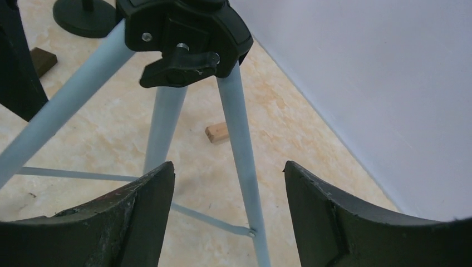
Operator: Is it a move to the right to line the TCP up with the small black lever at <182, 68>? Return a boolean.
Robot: False
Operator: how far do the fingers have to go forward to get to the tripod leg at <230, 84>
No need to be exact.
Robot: 2 cm in the pointing direction.
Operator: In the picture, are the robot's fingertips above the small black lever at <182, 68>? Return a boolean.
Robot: False.
